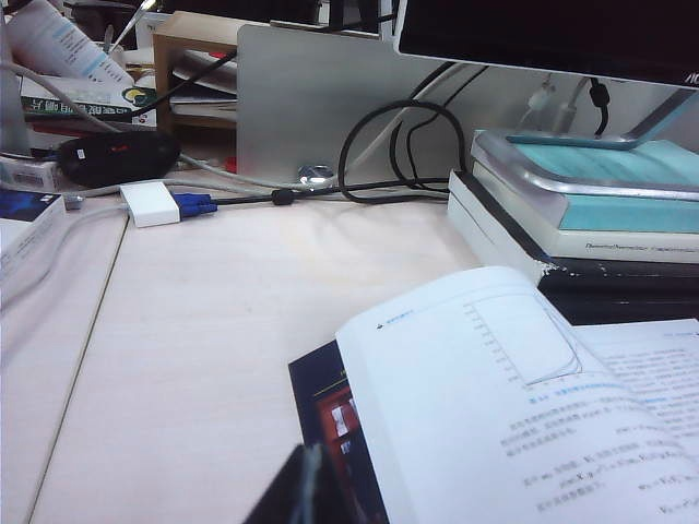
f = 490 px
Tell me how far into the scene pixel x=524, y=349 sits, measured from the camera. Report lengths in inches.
About 10.4 in from the camera.
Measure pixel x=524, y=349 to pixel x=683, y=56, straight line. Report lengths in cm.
It comes to 31.5 cm.
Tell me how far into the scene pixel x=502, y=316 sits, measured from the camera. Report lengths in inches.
That's 11.2 in.
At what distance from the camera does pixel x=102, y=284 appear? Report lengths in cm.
It's roughly 36.8 cm from the lens.
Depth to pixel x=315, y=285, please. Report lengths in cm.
Approximately 40.6 cm.
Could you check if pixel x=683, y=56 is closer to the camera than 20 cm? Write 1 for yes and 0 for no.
0
